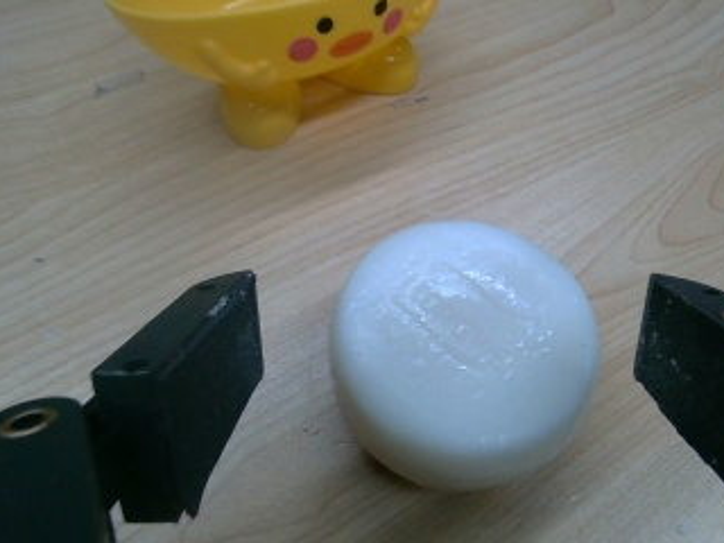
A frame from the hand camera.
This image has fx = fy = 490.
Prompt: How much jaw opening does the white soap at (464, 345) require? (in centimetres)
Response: 6.2 cm.

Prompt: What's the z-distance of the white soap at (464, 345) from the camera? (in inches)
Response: 4.3 in.

